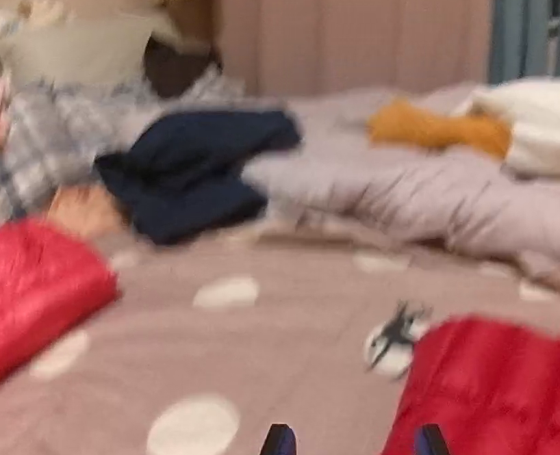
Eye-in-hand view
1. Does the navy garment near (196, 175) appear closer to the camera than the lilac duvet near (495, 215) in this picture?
no
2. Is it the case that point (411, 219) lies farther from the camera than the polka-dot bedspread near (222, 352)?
yes
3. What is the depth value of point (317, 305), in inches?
15.8 in
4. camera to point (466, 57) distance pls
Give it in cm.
111.0 cm
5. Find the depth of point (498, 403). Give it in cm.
19.3 cm
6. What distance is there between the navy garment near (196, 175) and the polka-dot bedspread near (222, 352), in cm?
35.6 cm
